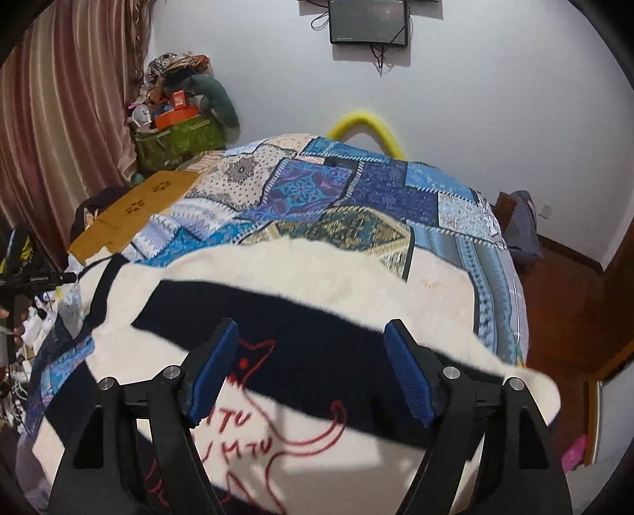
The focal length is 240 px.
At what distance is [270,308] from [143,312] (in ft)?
0.57

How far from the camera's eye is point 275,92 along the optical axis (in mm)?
1236

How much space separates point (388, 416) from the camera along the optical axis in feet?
0.56

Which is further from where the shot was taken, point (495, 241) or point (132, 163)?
point (132, 163)

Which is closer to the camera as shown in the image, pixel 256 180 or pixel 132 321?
pixel 132 321

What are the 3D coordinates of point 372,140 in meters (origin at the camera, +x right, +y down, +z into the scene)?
(0.359, -0.696, 1.236)

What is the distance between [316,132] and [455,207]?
3.755 ft

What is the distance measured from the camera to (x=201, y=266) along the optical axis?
0.30m

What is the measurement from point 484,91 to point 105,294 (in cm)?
160.3

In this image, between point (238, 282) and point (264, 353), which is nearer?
point (264, 353)

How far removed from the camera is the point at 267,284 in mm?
267

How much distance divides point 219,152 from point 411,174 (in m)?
0.85

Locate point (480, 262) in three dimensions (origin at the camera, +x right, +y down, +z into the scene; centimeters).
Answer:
(27.7, -0.1, 32.6)

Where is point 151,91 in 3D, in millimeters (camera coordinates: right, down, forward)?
(-1157, -1262, 1186)

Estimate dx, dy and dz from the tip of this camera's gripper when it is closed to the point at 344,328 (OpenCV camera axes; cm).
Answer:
(3.2, 2.5, 9.3)

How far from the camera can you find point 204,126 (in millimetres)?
1349

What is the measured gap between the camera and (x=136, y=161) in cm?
138.3

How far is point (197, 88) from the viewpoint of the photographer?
1.15 metres

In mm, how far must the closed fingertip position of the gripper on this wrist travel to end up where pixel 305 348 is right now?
97

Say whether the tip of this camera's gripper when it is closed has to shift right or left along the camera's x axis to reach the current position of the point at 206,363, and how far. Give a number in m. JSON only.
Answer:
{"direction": "left", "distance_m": 0.038}

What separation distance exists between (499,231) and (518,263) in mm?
738

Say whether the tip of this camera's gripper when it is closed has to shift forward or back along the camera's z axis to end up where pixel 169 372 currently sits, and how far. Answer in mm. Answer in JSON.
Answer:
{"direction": "back", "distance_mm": 59}

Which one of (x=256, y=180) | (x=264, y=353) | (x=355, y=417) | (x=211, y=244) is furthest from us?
(x=256, y=180)

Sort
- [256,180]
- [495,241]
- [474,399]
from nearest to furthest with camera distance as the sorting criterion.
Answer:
[474,399] → [495,241] → [256,180]

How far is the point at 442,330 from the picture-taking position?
0.21 metres

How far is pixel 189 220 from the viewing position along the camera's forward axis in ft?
1.69

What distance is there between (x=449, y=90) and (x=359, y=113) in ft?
1.75
